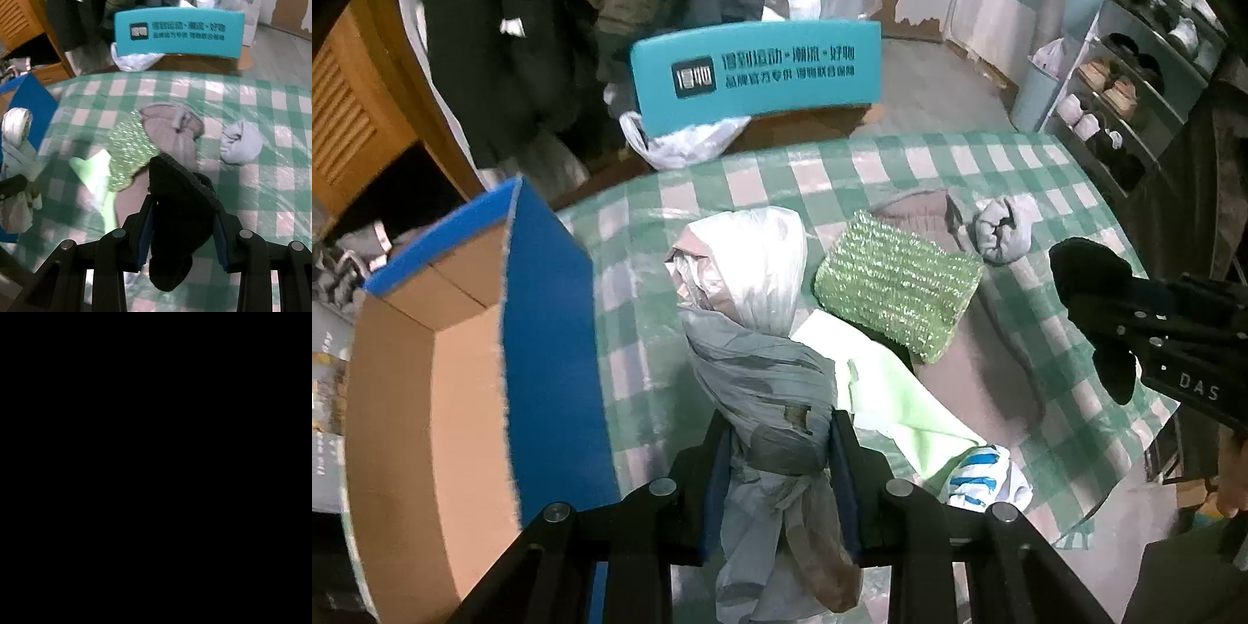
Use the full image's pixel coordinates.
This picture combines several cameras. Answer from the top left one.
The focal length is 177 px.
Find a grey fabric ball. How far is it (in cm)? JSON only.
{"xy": [243, 143], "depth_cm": 21.9}
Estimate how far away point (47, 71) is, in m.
0.681
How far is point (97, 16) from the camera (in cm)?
38.4
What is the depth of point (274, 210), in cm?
21.9
